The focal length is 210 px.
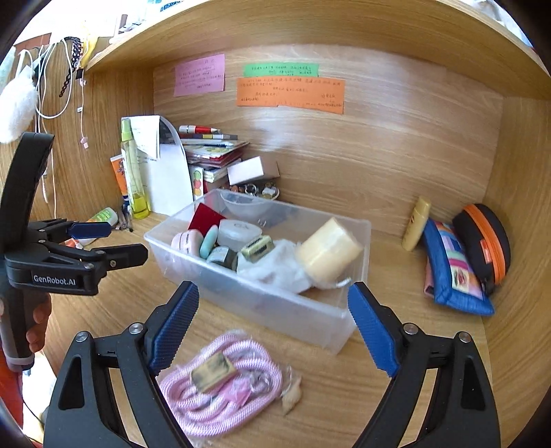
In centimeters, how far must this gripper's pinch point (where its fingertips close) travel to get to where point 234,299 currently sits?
10.3

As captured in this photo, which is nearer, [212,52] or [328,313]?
[328,313]

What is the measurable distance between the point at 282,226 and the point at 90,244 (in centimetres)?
39.2

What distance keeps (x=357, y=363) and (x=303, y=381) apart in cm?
6.3

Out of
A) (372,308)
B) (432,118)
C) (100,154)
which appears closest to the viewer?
(372,308)

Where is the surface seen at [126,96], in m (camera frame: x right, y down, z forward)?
(-0.349, -0.320, 0.346)

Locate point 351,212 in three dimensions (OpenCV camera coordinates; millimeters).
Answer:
(157, -33, 400)

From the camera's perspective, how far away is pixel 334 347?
0.187m

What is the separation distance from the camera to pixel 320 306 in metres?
0.164

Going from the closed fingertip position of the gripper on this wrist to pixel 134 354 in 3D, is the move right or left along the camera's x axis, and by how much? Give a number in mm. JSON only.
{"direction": "left", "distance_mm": 49}

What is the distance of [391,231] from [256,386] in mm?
369

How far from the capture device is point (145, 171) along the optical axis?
394 millimetres

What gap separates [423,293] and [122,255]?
14.91 inches

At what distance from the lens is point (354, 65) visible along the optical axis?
25.9 centimetres

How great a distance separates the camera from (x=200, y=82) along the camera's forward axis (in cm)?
37.0

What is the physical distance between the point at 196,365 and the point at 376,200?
386 millimetres

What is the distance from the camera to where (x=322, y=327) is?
0.176 meters

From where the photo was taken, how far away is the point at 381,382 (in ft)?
0.518

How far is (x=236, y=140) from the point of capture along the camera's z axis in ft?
1.317

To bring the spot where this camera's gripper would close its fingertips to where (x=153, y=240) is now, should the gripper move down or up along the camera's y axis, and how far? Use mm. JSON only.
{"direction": "up", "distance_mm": 24}

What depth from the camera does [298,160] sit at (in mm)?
394

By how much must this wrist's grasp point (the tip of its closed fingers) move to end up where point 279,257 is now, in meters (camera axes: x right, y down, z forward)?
(0.007, -0.006, 0.104)

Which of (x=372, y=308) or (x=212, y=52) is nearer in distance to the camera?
(x=372, y=308)

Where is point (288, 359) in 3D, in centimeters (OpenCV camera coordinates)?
(1.7, 13.4, 19.1)

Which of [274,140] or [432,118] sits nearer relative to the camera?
[432,118]

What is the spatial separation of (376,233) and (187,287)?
0.387 m

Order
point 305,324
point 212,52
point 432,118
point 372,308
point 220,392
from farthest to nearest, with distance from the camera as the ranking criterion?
point 212,52 → point 432,118 → point 305,324 → point 220,392 → point 372,308
